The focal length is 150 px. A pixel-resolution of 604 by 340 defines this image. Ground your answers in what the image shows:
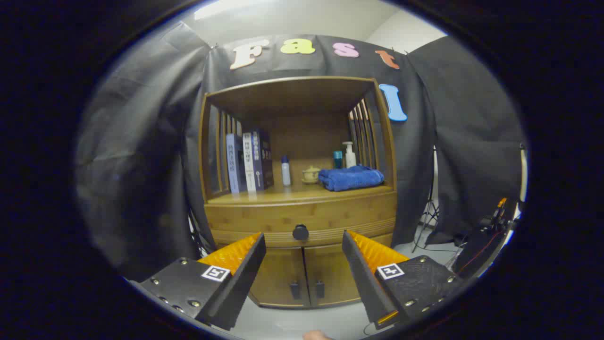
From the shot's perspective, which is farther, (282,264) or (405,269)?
(282,264)

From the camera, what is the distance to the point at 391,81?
0.805m

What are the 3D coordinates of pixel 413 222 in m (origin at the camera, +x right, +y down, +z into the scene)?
(0.891, 0.436, 1.002)

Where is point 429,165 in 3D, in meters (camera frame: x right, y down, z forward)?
(0.976, -0.097, 0.926)

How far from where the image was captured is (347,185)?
43.2 cm

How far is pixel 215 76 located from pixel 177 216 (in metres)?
1.137

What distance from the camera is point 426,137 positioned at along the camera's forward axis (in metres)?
0.887

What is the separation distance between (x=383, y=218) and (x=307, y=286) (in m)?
0.377

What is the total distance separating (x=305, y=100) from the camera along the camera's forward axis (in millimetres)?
549

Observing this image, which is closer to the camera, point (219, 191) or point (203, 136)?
point (203, 136)

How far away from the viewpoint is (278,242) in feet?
1.243

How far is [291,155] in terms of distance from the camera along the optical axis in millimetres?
853

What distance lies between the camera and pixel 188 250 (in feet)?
2.466

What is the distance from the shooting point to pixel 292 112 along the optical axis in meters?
0.672

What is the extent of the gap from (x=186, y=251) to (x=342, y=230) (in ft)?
3.672

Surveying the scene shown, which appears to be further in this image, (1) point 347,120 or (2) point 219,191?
(1) point 347,120

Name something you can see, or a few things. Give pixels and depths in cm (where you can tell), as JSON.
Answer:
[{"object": "wooden cabinet", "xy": [300, 198], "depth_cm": 39.9}, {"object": "folded blue towel", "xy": [351, 178], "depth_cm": 43.8}, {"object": "pump bottle", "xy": [349, 154]}, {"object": "small pot", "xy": [311, 175], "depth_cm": 64.9}, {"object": "round dark knob", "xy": [300, 232], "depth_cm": 33.9}, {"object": "small white bottle", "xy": [286, 171], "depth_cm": 66.6}]

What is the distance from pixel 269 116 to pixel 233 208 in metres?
0.534
